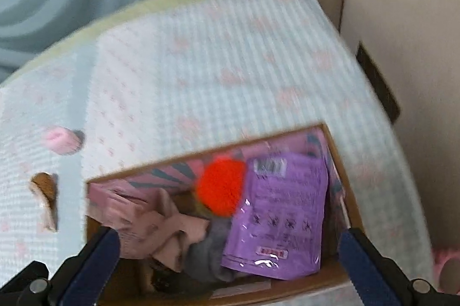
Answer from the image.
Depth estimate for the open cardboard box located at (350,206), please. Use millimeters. 241 mm
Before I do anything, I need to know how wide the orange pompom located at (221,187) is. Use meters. 0.057 m
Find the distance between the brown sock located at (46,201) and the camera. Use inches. 16.5 in
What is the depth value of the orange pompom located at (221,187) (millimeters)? 301 mm
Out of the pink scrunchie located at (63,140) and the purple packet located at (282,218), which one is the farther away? the pink scrunchie
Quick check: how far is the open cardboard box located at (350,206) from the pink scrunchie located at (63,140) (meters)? 0.494 m
